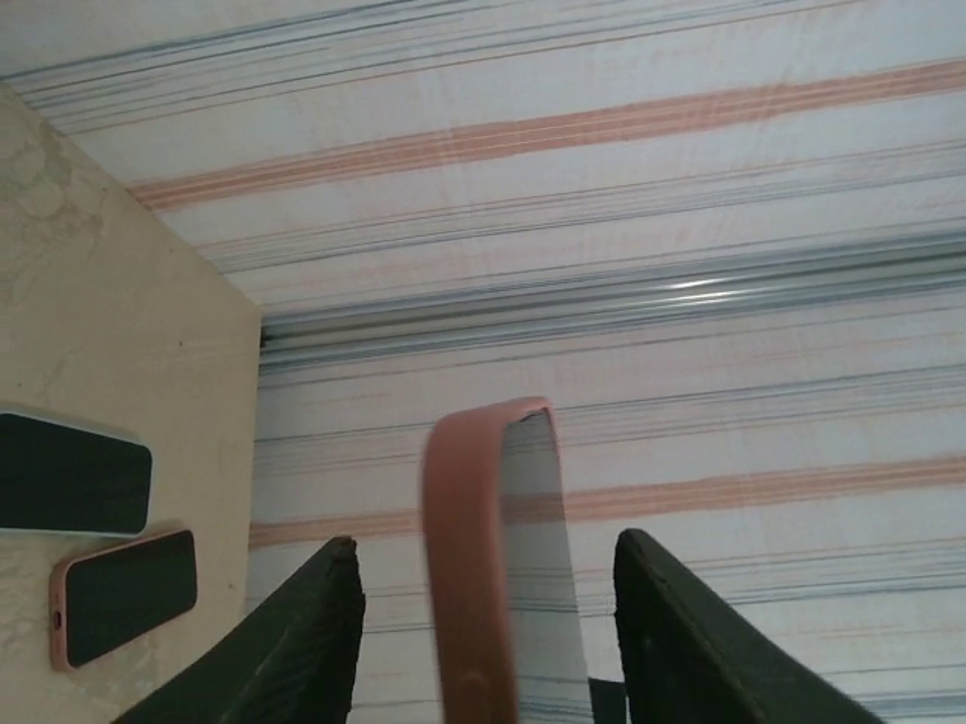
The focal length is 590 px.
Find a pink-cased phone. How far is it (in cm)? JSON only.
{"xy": [129, 596], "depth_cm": 44.7}
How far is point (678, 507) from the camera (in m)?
0.680
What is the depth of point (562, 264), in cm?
70.3
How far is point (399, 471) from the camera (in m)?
0.731
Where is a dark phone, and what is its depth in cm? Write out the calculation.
Position in the image: (74, 475)
Opposite edges: (70, 531), (77, 429)
Apparent size = √((77 - 70)² + (531 - 429)²) = 102 px
Real size ≈ 7.1 cm
Distance from the camera = focal length × real size / apparent size = 590 × 7.1 / 102 = 41.1 cm
